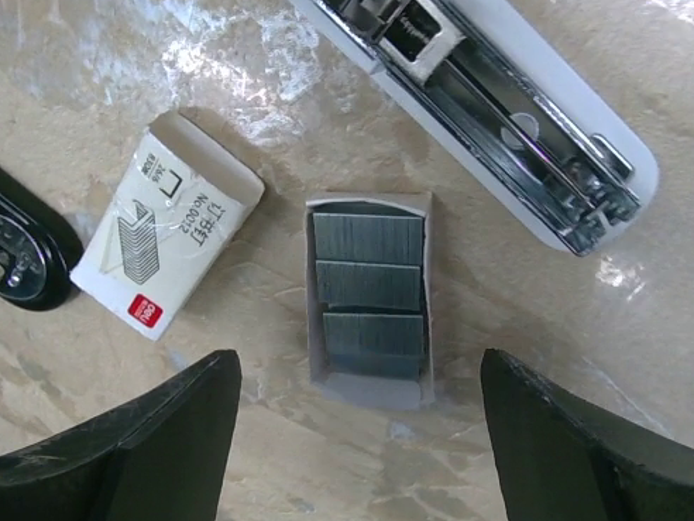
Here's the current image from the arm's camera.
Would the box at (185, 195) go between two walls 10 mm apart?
Nope
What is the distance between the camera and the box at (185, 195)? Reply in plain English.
Estimated at 134 mm.
